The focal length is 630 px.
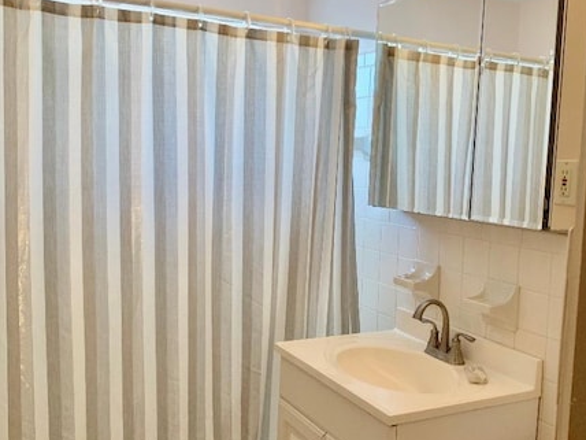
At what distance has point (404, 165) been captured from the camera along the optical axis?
7.04 ft

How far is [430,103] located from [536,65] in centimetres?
46

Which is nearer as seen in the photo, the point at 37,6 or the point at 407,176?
the point at 37,6

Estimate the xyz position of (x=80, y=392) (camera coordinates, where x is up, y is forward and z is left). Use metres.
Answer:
(-0.52, 1.96, 0.64)

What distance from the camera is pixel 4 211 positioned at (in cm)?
182

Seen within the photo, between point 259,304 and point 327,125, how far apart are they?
662 mm

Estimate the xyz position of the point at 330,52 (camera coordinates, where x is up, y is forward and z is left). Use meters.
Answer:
(0.58, 2.18, -0.13)

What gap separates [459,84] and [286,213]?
71cm

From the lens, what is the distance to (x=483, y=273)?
1.90 meters

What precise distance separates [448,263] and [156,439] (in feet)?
3.63

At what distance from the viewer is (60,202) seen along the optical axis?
1.88 meters

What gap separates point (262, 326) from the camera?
7.13 ft

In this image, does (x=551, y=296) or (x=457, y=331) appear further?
(x=457, y=331)

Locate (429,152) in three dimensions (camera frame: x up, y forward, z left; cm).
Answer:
(22, 204, -45)

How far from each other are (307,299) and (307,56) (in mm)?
838

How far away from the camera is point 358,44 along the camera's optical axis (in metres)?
2.23

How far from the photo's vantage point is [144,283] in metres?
2.00

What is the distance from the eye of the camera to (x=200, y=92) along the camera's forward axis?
6.62ft

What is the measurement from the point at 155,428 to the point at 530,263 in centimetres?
128

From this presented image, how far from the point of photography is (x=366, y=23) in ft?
8.00

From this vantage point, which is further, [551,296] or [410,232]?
[410,232]
